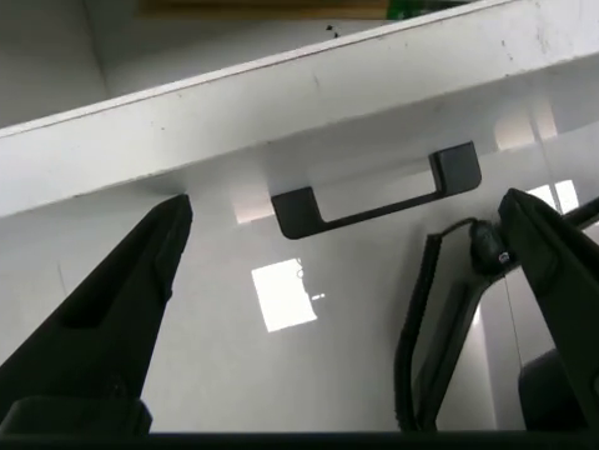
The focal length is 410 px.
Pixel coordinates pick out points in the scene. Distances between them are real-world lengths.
How far are the point at <139, 150> and the point at <116, 160> from each other? Reply in plain English.
Answer: The distance from the point at <139, 150> to the point at <116, 160> is 7 mm.
The point at <270, 253> vs the point at <131, 163>, which is nearer the lens? Reply in plain English.
Answer: When the point at <270, 253> and the point at <131, 163> are compared by distance to the camera, the closer is the point at <131, 163>.
Which one's further back, the point at <139, 150> or the point at <252, 331>? Reply in plain English.
Answer: Of the point at <139, 150> and the point at <252, 331>, the one with the larger depth is the point at <252, 331>.
Depth to the point at <217, 300>, please. Reply in plain English.
Answer: The distance between the lens and the point at <217, 300> is 625 mm.
How far away from the viewer does the point at <116, 160> sit? Reply in plain English.
Answer: The point at <116, 160> is at a depth of 110 mm.
how far the point at <270, 253> from the point at <527, 236>
Reply in plain English.
Answer: The point at <270, 253> and the point at <527, 236> are 526 mm apart.
